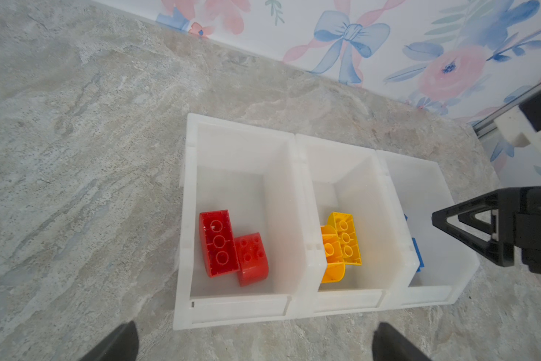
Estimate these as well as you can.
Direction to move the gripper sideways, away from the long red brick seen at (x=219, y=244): right.
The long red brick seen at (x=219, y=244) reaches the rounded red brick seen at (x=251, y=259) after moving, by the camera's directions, 4 cm to the right, 2 cm down and 0 cm back.
